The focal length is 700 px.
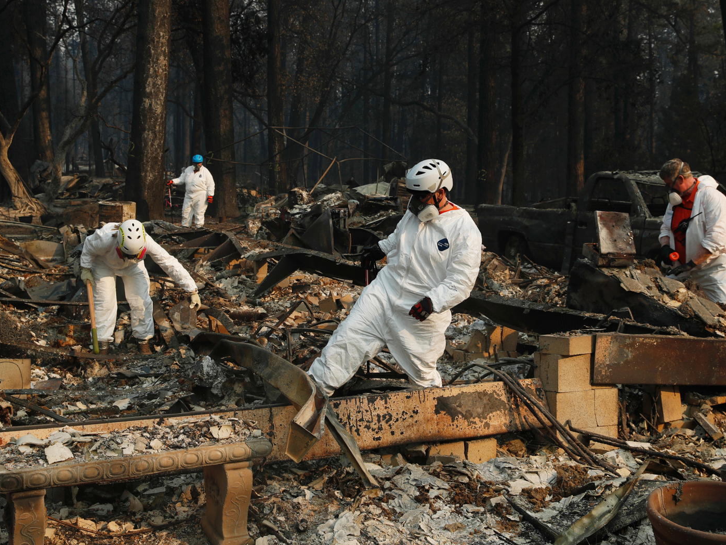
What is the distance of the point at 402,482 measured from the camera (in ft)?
13.0

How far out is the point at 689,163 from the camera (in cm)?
2777

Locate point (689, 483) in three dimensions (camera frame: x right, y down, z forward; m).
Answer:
(1.35, 0.87, 2.82)

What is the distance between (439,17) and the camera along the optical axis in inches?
839

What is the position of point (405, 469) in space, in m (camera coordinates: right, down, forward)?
(0.25, 1.17, 4.13)

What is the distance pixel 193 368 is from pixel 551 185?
128 feet

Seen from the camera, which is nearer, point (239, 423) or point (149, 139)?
point (239, 423)

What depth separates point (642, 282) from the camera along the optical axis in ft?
18.3

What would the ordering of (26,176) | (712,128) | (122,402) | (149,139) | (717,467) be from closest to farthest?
(717,467) → (122,402) → (149,139) → (26,176) → (712,128)

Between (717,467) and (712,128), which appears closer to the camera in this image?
(717,467)

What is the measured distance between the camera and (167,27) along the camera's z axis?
14.9 m

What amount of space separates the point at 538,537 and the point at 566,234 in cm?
738

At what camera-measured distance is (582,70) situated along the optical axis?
18.7 metres

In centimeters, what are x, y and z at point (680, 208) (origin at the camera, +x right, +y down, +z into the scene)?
(297, -60, 641)

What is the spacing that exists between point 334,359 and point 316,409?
827mm

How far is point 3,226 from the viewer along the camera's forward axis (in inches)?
519

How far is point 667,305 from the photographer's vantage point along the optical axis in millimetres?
5293

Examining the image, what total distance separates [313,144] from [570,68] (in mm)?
51116

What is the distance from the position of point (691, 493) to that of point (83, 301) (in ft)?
23.2

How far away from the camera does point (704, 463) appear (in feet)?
14.0

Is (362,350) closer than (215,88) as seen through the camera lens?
Yes

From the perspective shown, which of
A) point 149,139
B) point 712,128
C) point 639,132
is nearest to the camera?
point 149,139

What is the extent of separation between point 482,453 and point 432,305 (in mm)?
1002
